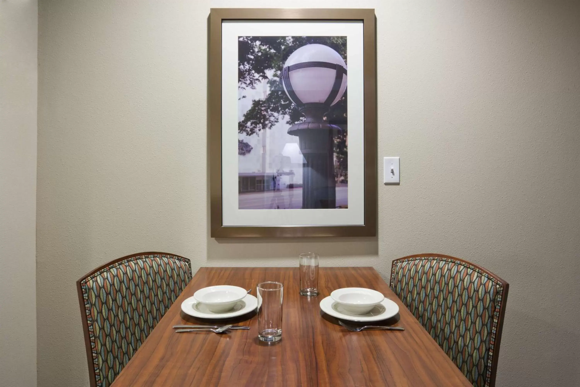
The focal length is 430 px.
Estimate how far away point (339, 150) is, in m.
1.986
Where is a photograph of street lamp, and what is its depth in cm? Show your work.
Position in the image: (292, 123)
Edge pixels: (292, 36), (293, 209)
Span in the image = √((293 − 292)² + (209 − 36)²) = 173 px
Physical span ≈ 79.2 cm
Distance from the camera = focal length × physical span / span in the image = 430 × 79.2 / 173 = 196.9 cm
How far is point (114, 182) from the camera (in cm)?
200.5
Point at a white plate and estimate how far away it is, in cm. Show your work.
Position in the image: (206, 314)
Edge pixels: (181, 310), (257, 306)
Span in the image = √((257 − 181)² + (310 − 306)²) = 76 px
Physical span ≈ 24.4 cm
Distance from the camera = focal length × physical span / span in the image = 430 × 24.4 / 76 = 138.1 cm
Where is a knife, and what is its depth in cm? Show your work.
Position in the image: (208, 326)
Edge pixels: (173, 326), (249, 327)
Span in the image = √((249 − 173)² + (327 − 326)²) = 76 px
Physical span ≈ 22.7 cm
Distance from the camera = focal length × physical span / span in the image = 430 × 22.7 / 76 = 128.4 cm
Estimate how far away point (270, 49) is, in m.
1.985
